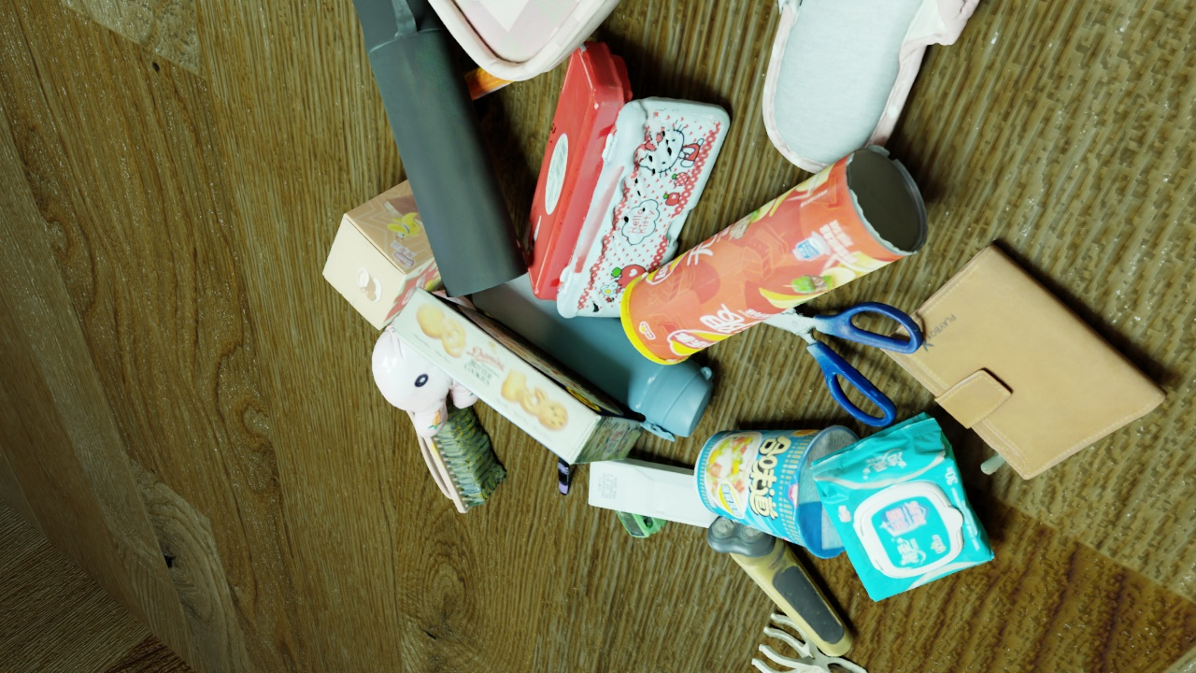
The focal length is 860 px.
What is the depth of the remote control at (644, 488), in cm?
77.9
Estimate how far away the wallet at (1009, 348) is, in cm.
54.3
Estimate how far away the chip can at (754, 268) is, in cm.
56.7
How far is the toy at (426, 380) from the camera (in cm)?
83.4
